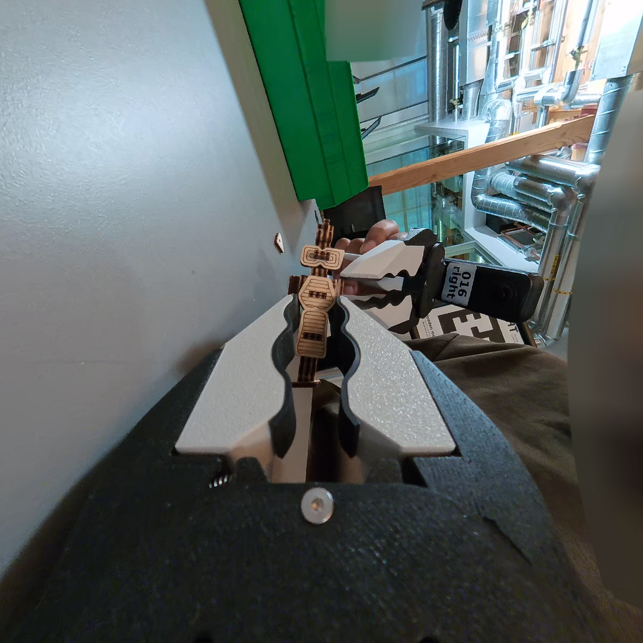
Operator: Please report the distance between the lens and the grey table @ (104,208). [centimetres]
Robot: About 8.5 cm
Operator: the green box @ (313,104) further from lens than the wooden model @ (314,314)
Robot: Yes
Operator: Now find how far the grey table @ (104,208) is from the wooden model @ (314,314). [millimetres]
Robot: About 88 mm
